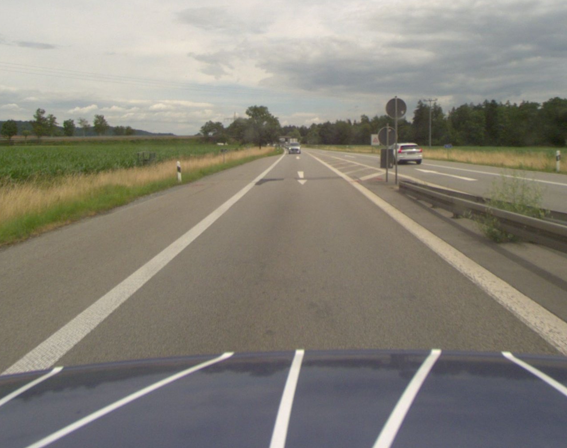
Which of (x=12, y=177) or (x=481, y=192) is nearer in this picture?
(x=481, y=192)

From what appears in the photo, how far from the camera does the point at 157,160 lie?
37084 millimetres

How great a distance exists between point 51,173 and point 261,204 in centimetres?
1747

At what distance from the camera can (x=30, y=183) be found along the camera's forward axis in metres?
18.9

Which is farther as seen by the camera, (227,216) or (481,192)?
(481,192)

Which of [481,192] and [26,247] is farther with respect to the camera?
[481,192]

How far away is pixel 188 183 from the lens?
18096mm

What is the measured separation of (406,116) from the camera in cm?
1376

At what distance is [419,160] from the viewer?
76.0 feet

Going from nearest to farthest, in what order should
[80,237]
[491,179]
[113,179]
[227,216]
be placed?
[80,237] < [227,216] < [491,179] < [113,179]

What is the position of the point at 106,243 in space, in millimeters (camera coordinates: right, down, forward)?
(-3141, 307, 7511)

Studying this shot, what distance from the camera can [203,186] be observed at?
55.6 feet

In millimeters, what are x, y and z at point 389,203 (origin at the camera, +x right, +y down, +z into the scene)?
(2867, -551, 10777)

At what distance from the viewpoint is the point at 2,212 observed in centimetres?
1273

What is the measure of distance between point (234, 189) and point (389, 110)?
6446 mm

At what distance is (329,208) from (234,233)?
337 centimetres

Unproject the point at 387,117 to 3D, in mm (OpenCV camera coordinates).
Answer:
(3687, -3732, 13670)

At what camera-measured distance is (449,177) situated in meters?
17.4

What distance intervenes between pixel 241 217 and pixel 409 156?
16651 millimetres

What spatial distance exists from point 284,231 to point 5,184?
56.8 ft

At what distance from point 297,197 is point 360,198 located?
202 cm

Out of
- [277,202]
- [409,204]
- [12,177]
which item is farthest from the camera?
[12,177]

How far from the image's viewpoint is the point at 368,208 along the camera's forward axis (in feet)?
33.3
